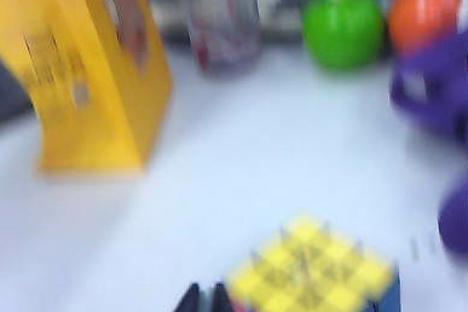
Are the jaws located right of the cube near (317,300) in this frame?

Nope

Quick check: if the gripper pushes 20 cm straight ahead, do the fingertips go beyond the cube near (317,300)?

Yep

